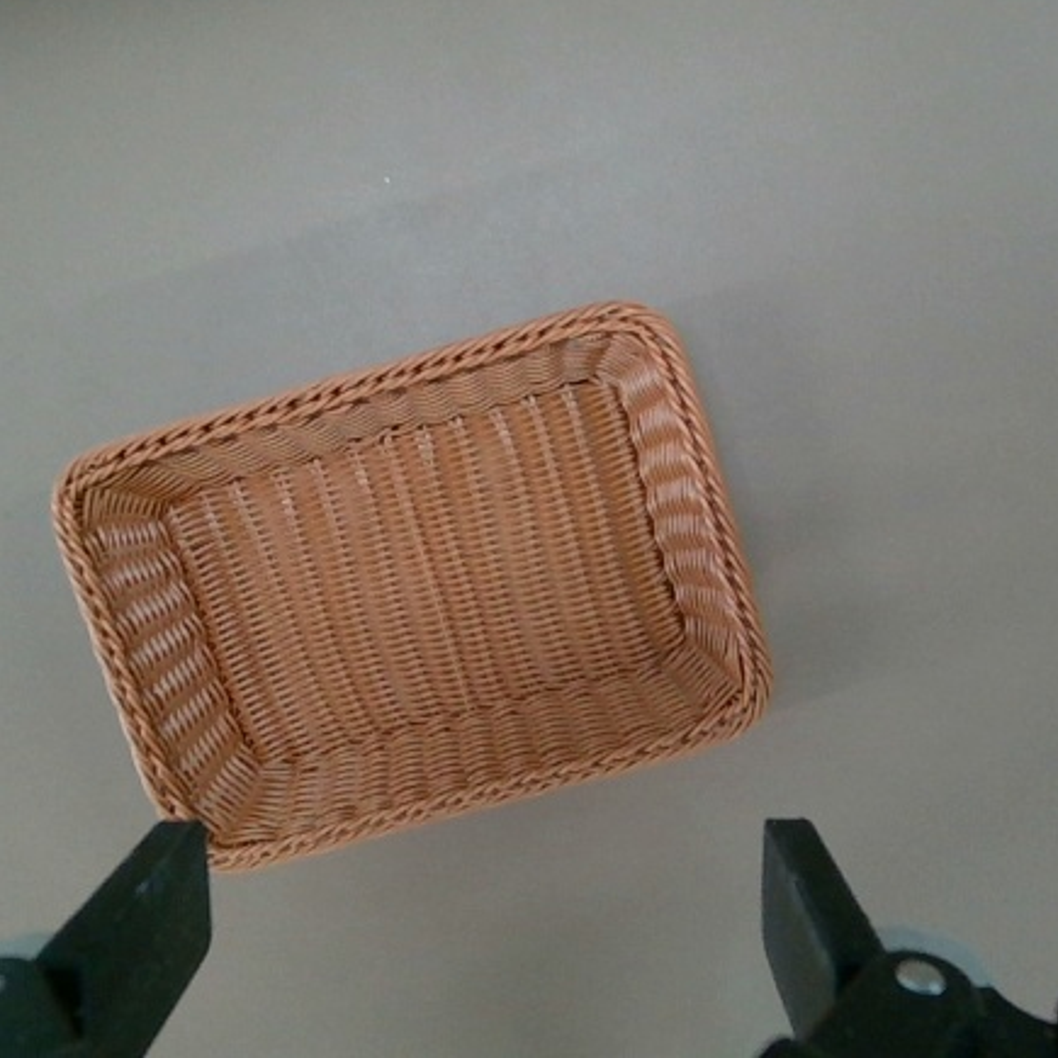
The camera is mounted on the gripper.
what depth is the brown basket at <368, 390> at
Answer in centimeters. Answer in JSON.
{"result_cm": 48.6}
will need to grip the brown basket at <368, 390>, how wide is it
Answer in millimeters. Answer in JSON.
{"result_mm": 241}
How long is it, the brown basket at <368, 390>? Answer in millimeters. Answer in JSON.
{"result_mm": 343}
